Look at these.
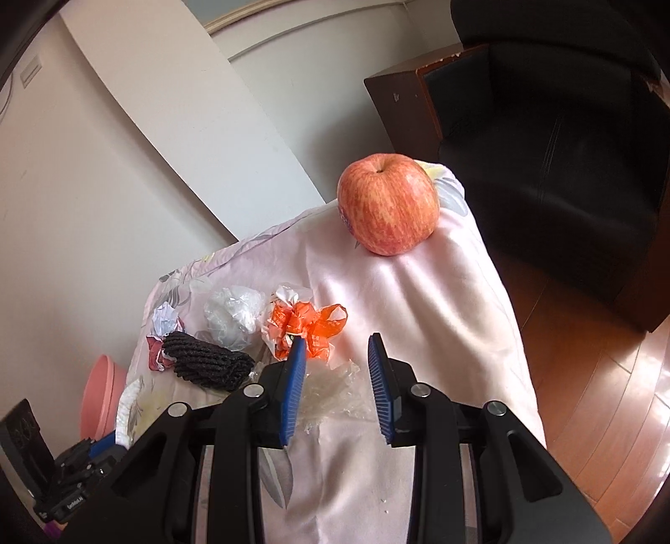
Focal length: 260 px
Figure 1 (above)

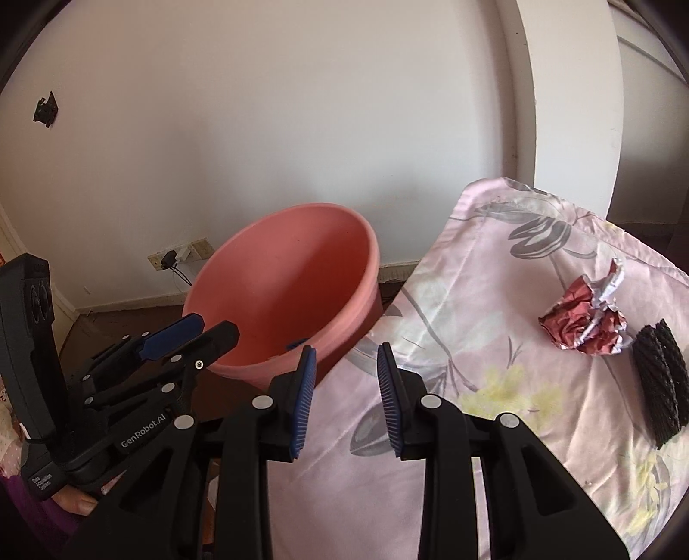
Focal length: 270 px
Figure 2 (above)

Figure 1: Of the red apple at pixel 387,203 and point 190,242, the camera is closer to the red apple at pixel 387,203.
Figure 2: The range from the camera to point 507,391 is 14.6 cm.
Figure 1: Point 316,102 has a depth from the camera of 81.7 cm.
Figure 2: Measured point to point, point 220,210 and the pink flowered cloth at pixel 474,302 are 78.0 cm apart.
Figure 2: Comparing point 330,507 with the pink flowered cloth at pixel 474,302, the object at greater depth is the pink flowered cloth at pixel 474,302.
